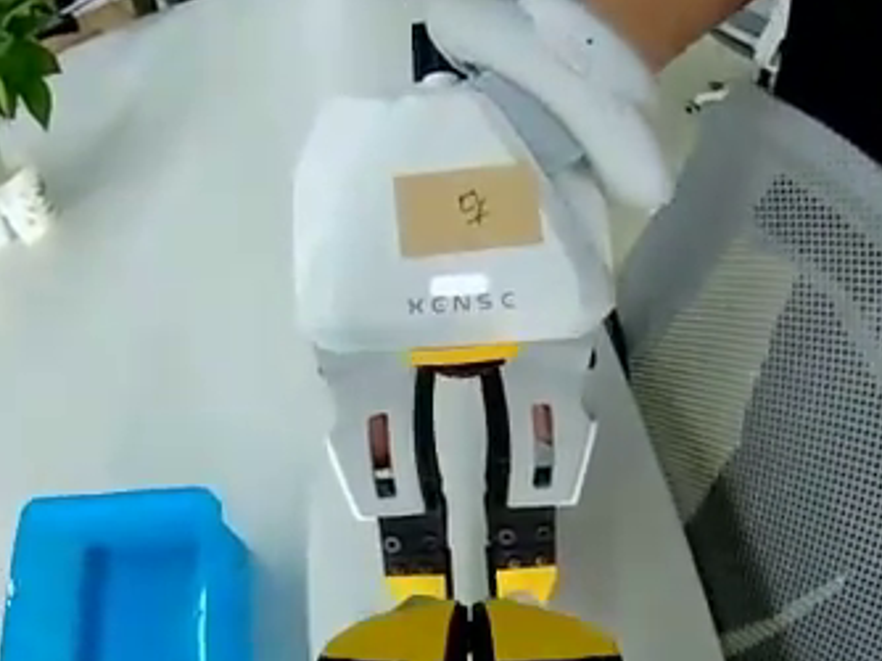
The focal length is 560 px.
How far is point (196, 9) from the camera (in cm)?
110.5
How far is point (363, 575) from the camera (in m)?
0.24
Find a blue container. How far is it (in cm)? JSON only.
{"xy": [128, 651], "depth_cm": 21.0}
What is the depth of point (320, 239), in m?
0.12
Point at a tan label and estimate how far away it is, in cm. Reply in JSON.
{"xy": [450, 212], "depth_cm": 11.5}
